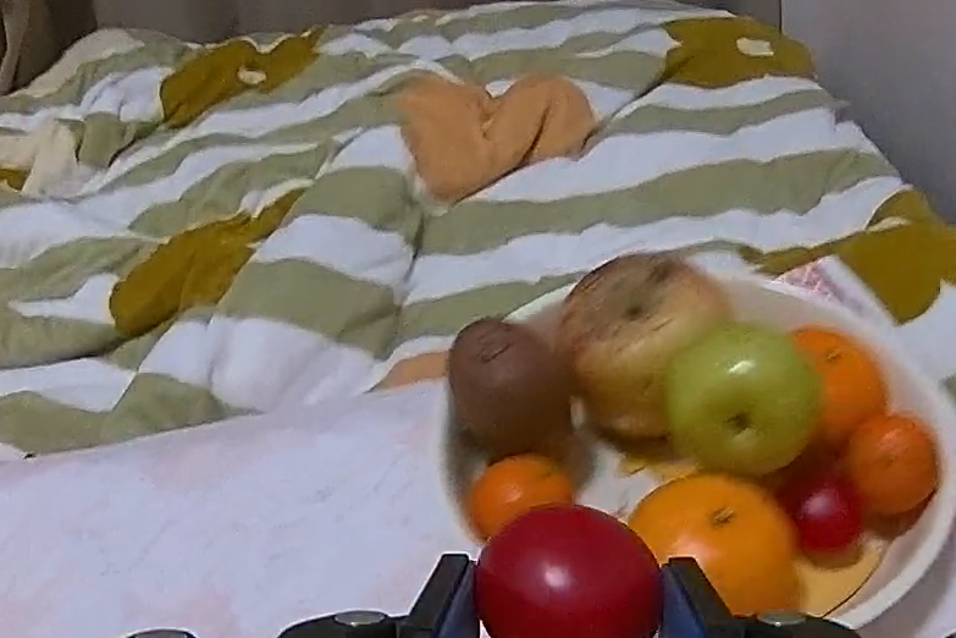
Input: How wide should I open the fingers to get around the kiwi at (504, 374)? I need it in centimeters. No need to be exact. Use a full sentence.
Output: The real-world width of the kiwi at (504, 374) is close to 4 centimeters.
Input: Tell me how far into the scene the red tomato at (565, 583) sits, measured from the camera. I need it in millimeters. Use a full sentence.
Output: The z-distance from the camera to the red tomato at (565, 583) is 127 millimeters.
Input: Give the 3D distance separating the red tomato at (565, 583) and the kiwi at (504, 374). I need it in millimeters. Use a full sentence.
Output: The estimated distance from the kiwi at (504, 374) to the red tomato at (565, 583) is 195 millimeters.
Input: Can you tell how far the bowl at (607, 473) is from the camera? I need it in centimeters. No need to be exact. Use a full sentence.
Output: Along the camera's viewing axis, the bowl at (607, 473) is 36 centimeters out.
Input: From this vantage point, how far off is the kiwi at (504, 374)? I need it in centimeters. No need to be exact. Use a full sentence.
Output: In this image, the depth of the kiwi at (504, 374) is roughly 32 centimeters.
